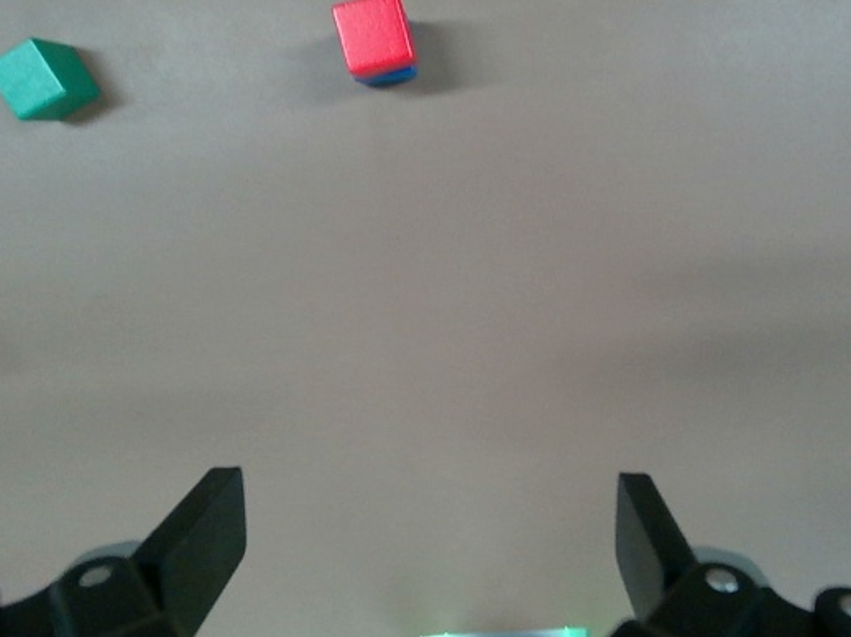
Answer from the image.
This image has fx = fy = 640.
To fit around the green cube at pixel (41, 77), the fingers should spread 68 millimetres.
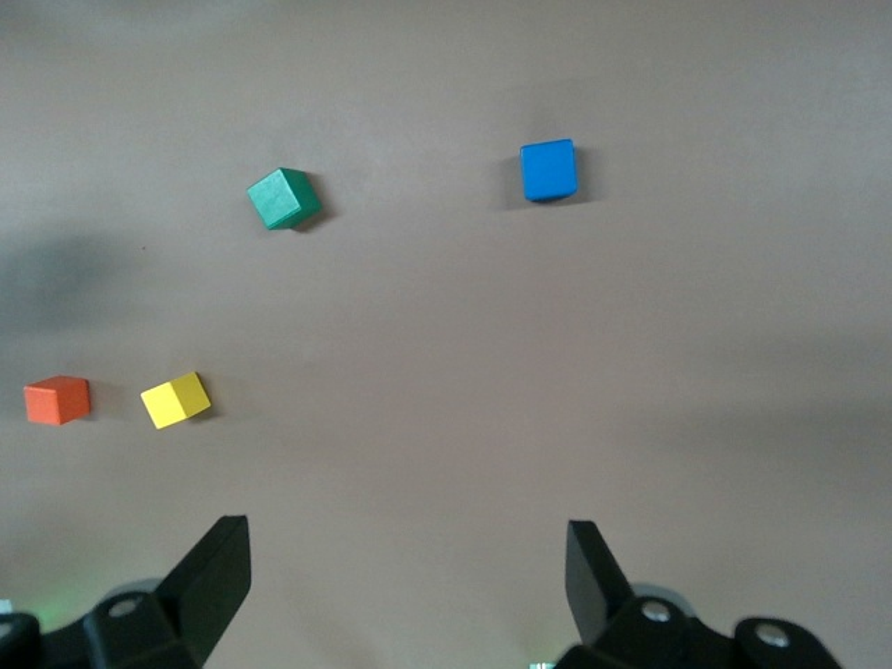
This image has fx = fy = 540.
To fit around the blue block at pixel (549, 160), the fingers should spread 47 millimetres.
